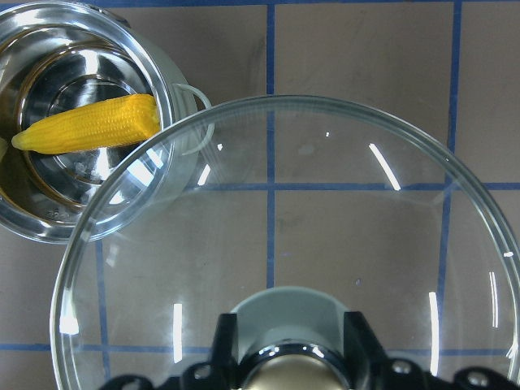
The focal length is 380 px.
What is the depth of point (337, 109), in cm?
19.4
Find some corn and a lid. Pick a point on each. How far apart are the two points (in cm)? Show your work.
Corn: at (127, 119), depth: about 40.8 cm
Lid: at (322, 194), depth: about 50.6 cm
Offset across the image: about 24.1 cm
Depth offset = 50.6 - 40.8 = 9.8 cm
Total distance = sqrt(offset across the image^2 + depth offset^2) = sqrt(24.1^2 + 9.8^2) = 26.0 cm
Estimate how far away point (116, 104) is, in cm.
41.1
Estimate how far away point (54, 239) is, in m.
0.398
